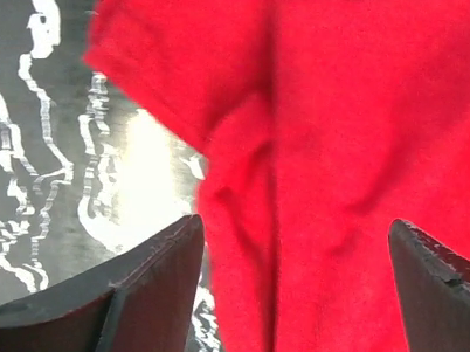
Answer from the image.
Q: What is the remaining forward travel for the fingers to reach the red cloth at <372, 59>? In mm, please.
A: 116
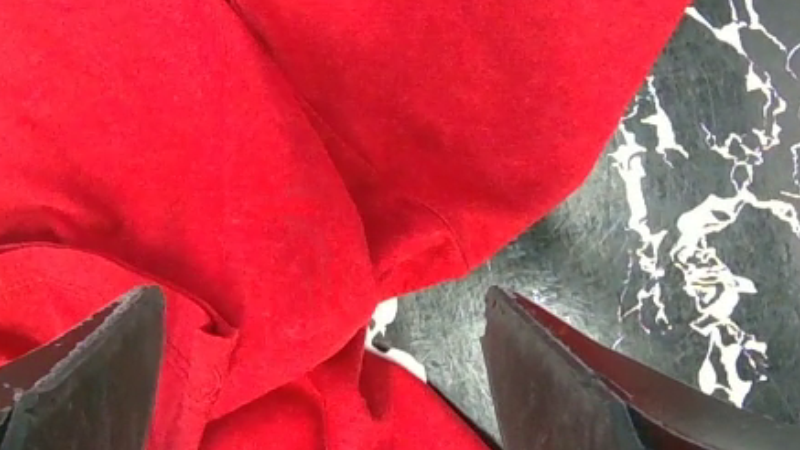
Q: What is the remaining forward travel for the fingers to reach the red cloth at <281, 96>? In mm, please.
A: 138
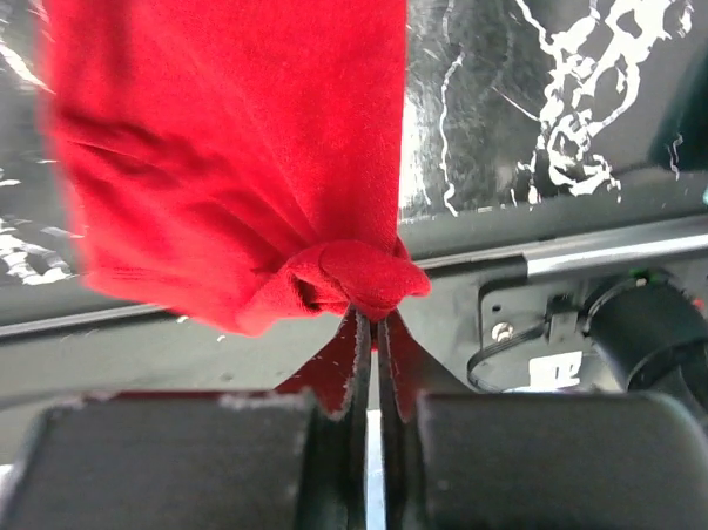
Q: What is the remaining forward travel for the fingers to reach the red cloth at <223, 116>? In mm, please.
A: 110
